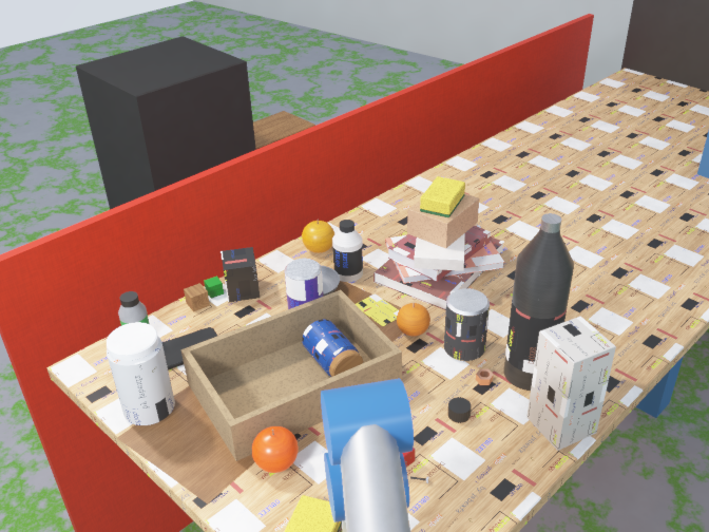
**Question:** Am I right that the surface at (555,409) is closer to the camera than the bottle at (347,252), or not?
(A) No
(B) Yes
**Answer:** B

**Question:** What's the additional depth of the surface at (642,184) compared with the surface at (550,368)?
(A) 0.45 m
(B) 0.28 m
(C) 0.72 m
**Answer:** C

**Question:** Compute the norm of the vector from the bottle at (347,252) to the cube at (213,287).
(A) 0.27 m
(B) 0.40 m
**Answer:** A

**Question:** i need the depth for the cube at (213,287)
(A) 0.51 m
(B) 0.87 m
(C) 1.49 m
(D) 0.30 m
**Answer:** C

